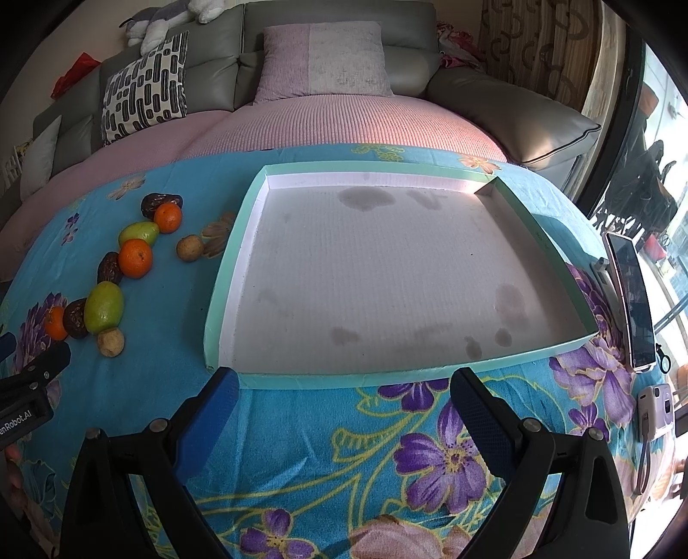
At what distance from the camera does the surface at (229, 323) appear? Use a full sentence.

The image puts the surface at (229, 323) at a depth of 170 millimetres.

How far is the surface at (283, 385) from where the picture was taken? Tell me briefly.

The scene depth at the surface at (283, 385) is 143 millimetres.

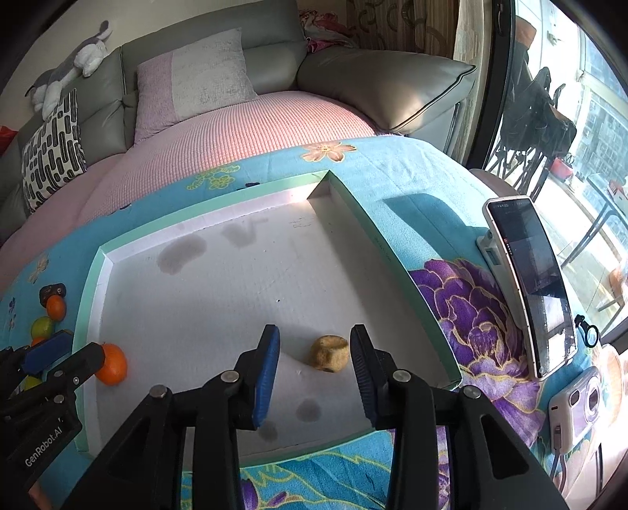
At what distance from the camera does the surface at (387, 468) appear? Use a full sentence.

The image puts the surface at (387, 468) at a depth of 109 millimetres.

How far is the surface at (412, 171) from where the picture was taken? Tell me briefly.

The scene depth at the surface at (412, 171) is 291 millimetres.

